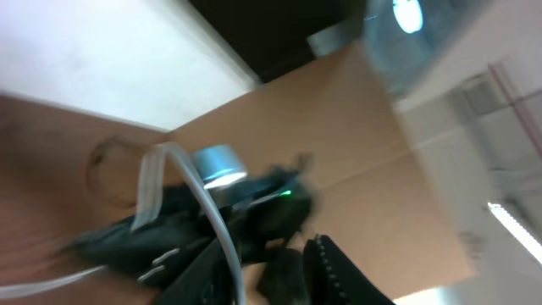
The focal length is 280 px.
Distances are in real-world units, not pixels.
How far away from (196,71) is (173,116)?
0.841ft

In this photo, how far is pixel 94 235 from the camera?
0.193m

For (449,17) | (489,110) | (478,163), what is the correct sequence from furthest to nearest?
(478,163) → (489,110) → (449,17)

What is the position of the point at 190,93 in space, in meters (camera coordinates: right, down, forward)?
(-0.251, -0.181, 0.840)

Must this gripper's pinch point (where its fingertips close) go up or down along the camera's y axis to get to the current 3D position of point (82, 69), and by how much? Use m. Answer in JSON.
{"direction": "up", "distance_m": 0.205}

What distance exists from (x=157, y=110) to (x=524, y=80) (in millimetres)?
3135

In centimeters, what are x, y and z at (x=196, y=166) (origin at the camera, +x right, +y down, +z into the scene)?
(-6.2, 1.1, 22.6)

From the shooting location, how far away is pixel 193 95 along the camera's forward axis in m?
0.857

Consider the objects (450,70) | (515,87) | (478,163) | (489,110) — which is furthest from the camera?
(478,163)

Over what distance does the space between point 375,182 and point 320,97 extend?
0.333 meters

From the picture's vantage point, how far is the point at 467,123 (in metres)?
2.979

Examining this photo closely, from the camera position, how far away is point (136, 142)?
85.5 centimetres

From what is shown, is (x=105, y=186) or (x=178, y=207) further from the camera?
(x=105, y=186)

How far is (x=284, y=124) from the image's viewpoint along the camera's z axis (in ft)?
3.116

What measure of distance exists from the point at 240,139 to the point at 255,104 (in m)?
0.135

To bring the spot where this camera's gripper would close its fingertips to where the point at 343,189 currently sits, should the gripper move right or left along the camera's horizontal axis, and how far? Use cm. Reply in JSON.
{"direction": "right", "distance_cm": 23.0}

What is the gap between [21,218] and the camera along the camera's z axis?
0.477 metres

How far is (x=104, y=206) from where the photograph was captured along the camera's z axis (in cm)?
64.9

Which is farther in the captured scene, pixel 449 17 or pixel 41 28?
pixel 449 17

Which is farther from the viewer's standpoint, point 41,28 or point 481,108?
point 481,108

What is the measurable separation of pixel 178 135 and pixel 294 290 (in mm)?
874

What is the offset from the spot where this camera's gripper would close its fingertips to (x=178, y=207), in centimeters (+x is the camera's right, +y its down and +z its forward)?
(-8.2, 1.5, 14.5)

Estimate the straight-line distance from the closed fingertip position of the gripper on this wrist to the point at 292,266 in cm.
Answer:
23.1

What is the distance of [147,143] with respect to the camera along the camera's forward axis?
0.910 meters

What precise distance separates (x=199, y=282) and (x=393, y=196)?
901 mm

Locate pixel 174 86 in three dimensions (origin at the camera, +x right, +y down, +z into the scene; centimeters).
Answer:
(-27.4, -18.4, 76.6)

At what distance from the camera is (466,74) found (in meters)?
2.469
